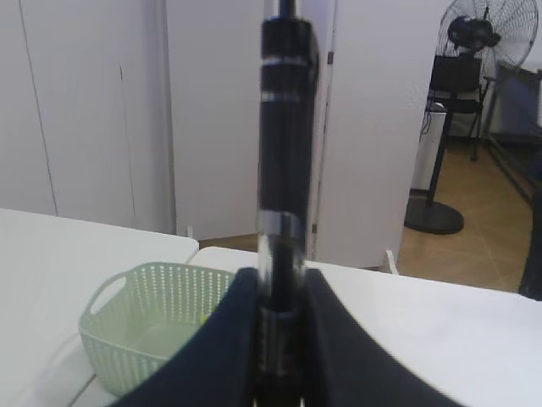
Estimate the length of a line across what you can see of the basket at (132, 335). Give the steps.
Physical span ~ 16.1 cm
Edges: (91, 363), (195, 266)
Apparent span = sqrt((195 - 91)**2 + (363 - 266)**2) = 142 px
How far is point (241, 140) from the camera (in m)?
1.861
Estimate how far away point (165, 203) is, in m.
1.867
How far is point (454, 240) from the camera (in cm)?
229.5
